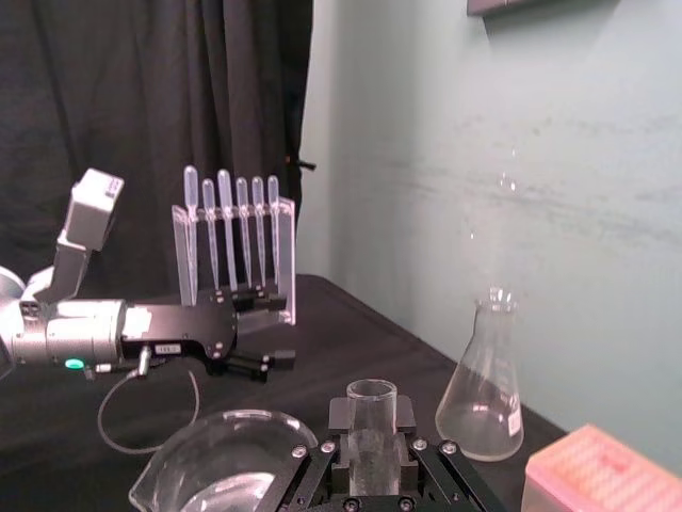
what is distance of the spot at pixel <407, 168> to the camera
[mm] 997 mm.
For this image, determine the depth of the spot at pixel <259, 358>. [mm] 368 mm.
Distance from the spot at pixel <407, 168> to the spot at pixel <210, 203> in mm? 576 mm.
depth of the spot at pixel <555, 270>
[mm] 700 mm.
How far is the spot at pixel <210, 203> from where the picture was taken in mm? 543 mm.
